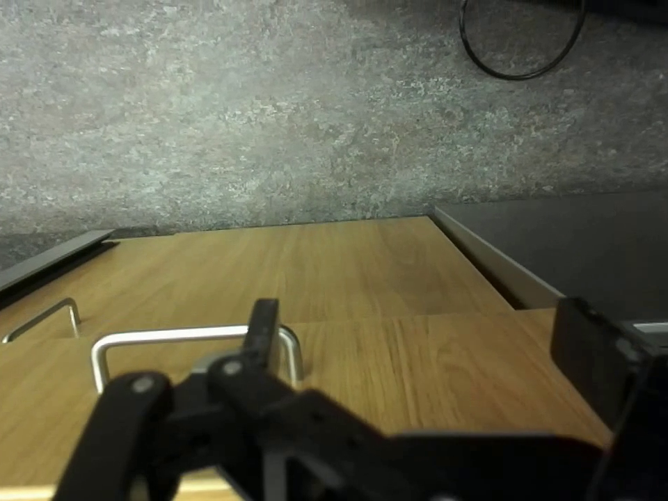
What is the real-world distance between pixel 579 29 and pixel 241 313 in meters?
0.766

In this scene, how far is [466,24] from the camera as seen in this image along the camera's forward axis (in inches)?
36.02

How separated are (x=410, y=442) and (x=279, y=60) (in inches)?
37.29

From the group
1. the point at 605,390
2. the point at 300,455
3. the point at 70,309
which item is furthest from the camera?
the point at 70,309

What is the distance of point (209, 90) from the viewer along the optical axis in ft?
3.160

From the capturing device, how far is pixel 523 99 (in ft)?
3.130

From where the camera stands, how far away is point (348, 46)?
940 millimetres

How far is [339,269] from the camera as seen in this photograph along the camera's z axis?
0.625 metres

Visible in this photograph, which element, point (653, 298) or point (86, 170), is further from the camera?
point (86, 170)

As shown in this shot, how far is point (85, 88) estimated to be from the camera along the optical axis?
0.963m

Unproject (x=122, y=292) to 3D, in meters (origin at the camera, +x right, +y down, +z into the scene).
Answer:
(-0.252, 0.050, 0.601)

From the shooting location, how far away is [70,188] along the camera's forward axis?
39.75 inches

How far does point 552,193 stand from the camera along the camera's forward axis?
99.8cm

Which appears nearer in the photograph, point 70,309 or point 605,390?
point 605,390

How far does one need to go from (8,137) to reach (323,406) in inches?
44.26

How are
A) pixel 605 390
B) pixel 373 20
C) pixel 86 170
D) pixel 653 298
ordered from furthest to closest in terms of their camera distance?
pixel 86 170 → pixel 373 20 → pixel 653 298 → pixel 605 390

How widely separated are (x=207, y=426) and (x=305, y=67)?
3.024 feet

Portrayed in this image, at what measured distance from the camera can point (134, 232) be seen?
1.032 meters

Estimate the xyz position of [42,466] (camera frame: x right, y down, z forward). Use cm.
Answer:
(-11.6, 8.6, 19.9)

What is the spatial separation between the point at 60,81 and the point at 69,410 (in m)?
0.915

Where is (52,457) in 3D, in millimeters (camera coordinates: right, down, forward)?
(-114, 84, 203)

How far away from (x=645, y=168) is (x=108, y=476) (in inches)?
43.66

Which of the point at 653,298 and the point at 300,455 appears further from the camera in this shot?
the point at 653,298
